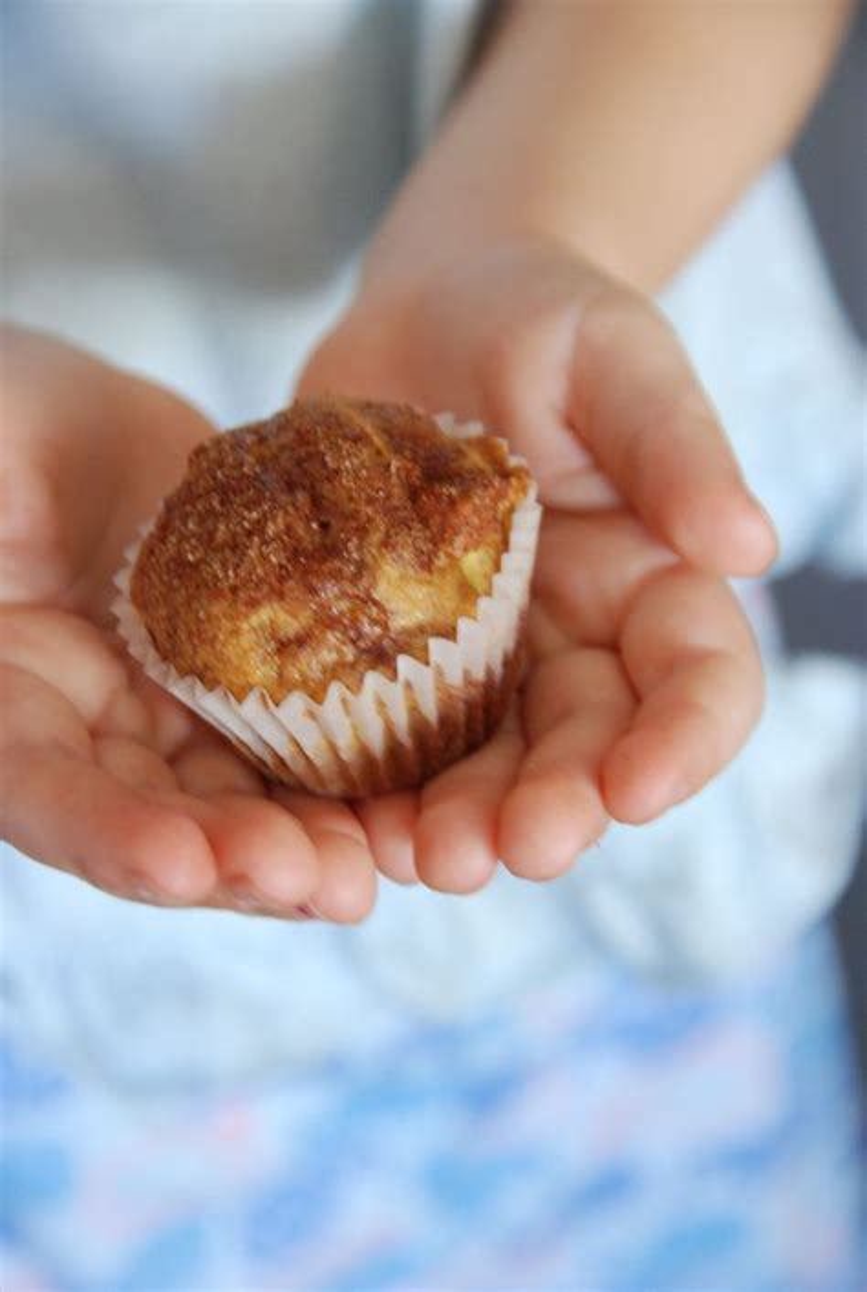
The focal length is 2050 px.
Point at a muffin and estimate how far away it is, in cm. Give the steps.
Location: (339, 593)
Endpoints: (130, 640), (533, 545)
Size in pixels = √((533 − 130)² + (640 − 545)²) = 414 px
Actual size ≈ 5.5 cm
Distance = focal length × actual size ÷ size in pixels = 2050 × 5.5 ÷ 414 = 27.2 cm
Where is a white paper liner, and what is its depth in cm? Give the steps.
Location: (381, 706)
Endpoints: (216, 728), (516, 644)
Size in pixels = √((516 − 216)² + (728 − 644)²) = 312 px
Actual size ≈ 4.2 cm
Distance = focal length × actual size ÷ size in pixels = 2050 × 4.2 ÷ 312 = 27.6 cm
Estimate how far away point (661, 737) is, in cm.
24.8
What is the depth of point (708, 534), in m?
0.258
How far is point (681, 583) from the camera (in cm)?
27.7
